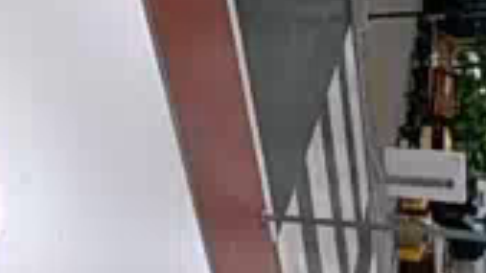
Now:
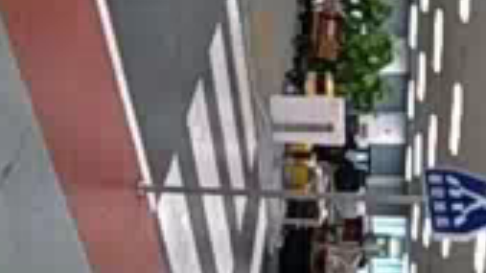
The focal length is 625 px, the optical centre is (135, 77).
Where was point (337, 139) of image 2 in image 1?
[457, 197]
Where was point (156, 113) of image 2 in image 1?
[279, 147]
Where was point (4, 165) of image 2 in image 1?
hidden
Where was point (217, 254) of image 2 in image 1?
out of view
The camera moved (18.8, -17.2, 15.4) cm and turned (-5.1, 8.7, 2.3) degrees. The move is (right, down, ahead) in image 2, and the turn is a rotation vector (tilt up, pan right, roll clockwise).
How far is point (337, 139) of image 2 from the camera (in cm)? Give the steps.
Same point in image 1: (457, 197)
Lens distortion: small
With the camera's turn undone = (457, 197) rotated by (5.1, -8.7, -2.3) degrees = (345, 124)
Disparity in y = 124 - 139 = -15 px
Pixels from centre = 124 - 77 = 47 px
Depth = (focal length × move down - pixels from centre × move ahead) / disparity = (625 × (-17.2) - 47 × 15.4) / (-15) = (-10750 - 723.8) / (-15) = -11473.8 / (-15) = 764.9 cm
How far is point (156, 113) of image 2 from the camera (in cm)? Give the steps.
Same point in image 1: (279, 147)
Lens distortion: small
With the camera's turn undone = (279, 147) rotated by (5.1, -8.7, -2.3) degrees = (183, 86)
Disparity in x = 183 - 156 = 27 px
Pixels from centre = 183 - 135 = 48 px
Depth = (focal length × move right - pixels from centre × move ahead) / disparity = (625 × 18.8 - 48 × 15.4) / 27 = (11750 - 739.2) / 27 = 11010.8 / 27 = 407.8 cm
